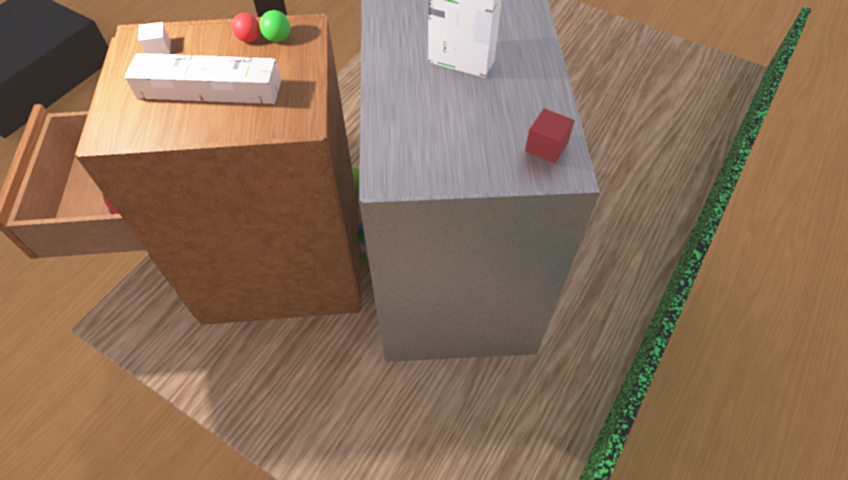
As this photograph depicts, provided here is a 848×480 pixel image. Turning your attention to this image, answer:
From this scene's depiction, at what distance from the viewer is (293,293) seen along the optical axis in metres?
1.10

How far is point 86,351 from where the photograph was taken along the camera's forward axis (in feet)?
7.00

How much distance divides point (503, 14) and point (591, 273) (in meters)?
0.57

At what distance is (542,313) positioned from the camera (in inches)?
38.87

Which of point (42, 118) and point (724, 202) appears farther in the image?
point (724, 202)

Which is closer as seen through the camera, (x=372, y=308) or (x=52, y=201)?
(x=52, y=201)

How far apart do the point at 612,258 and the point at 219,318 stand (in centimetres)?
80.7

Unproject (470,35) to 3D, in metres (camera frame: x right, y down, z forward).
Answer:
(0.061, -0.269, 0.783)

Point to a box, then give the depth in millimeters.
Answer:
(204, 78), 781 millimeters

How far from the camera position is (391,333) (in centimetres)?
102.3

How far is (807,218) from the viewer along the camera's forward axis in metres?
2.44

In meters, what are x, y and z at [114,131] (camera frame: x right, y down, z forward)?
(-0.407, -0.143, 0.783)

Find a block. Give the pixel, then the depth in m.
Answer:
[154, 39], 0.840 m

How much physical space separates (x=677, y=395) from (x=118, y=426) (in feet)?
6.19

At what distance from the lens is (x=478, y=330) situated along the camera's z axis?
103.1 centimetres

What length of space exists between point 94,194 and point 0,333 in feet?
5.12

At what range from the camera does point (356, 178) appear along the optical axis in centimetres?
130.3

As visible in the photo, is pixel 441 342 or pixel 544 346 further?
pixel 544 346

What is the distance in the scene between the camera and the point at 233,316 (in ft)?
3.79
